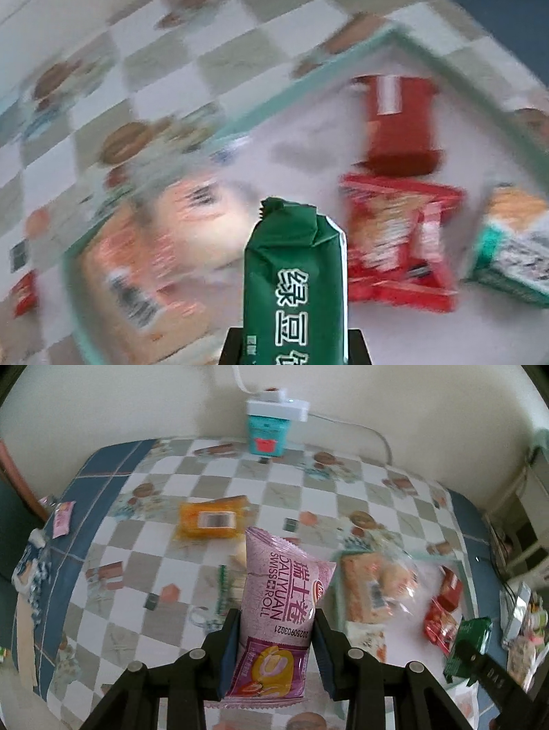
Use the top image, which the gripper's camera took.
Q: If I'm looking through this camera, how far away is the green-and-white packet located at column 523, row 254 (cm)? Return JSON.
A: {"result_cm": 19.8}
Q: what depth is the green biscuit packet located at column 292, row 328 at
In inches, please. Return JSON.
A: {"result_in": 3.9}
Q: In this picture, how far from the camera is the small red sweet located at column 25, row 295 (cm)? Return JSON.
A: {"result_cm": 28.1}
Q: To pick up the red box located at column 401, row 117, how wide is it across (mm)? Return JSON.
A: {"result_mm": 41}
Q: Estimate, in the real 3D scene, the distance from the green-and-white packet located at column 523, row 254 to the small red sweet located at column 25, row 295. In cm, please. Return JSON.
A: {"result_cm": 33.9}
